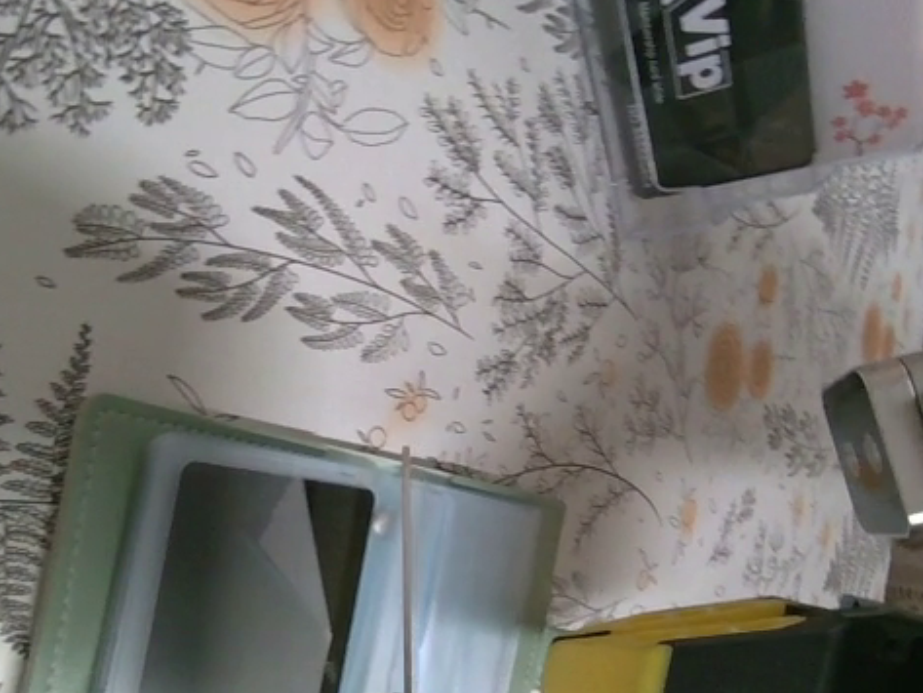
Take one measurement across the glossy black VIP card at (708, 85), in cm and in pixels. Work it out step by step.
Physical size ≈ 5.5 cm
Endpoints: (614, 93), (806, 77)
Size in the image = √((806 - 614)² + (93 - 77)²) = 193 px
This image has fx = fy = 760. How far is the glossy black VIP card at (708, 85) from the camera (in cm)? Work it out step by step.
Distance = focal length × physical size / size in the image = 760 × 5.5 / 193 = 21.7 cm
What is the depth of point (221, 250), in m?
0.157
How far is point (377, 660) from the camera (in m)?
0.193
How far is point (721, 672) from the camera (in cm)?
16.4
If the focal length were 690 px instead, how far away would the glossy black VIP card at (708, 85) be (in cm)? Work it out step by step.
Distance = focal length × physical size / size in the image = 690 × 5.5 / 193 = 19.7 cm
